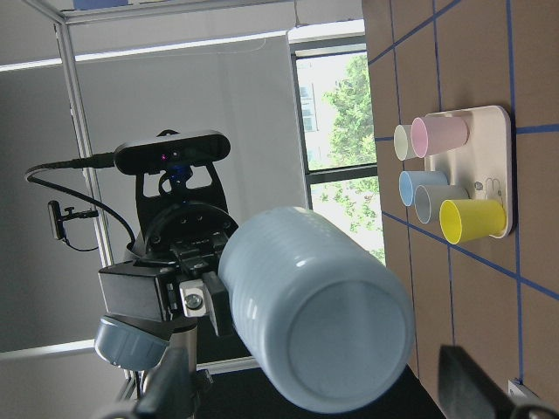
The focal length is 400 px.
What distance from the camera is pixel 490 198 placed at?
70.4 centimetres

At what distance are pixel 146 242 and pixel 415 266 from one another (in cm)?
98.1

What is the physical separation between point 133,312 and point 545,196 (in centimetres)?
57.3

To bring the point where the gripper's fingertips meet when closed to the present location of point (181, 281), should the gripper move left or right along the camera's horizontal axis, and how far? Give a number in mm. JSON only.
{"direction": "left", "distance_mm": 67}

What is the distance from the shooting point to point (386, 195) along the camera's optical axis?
1.298 meters

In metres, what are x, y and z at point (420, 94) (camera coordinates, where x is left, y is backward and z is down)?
(-0.316, -0.938, -0.261)

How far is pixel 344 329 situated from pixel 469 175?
2.305ft

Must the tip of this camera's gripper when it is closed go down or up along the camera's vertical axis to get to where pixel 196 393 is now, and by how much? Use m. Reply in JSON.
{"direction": "down", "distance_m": 0.069}

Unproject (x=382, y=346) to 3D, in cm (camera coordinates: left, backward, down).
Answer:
(-3.8, -15.7, 5.5)

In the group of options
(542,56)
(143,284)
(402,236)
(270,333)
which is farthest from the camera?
(402,236)

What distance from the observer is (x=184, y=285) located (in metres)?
0.211

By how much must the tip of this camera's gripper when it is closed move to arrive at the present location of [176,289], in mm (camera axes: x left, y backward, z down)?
(70, -61, -15)

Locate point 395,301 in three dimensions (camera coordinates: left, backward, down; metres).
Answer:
(-0.042, -0.155, 0.036)

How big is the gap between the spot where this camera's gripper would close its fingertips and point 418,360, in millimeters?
1204

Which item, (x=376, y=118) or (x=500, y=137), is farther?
(x=376, y=118)

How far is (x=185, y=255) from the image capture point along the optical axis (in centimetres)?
24.3

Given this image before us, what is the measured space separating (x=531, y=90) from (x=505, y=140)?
92 millimetres

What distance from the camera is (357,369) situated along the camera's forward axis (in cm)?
15.6

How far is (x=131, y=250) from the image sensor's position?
0.411m

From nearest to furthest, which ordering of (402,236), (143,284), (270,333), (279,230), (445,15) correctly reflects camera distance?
(270,333)
(279,230)
(143,284)
(445,15)
(402,236)

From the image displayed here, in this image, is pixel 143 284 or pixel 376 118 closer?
pixel 143 284

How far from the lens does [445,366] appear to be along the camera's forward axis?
13.7 cm

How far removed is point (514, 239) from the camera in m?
0.660

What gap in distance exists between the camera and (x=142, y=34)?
142.7cm

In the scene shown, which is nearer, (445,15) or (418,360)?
(445,15)

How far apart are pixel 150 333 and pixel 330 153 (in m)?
1.602

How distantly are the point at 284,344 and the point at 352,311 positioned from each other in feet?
0.093
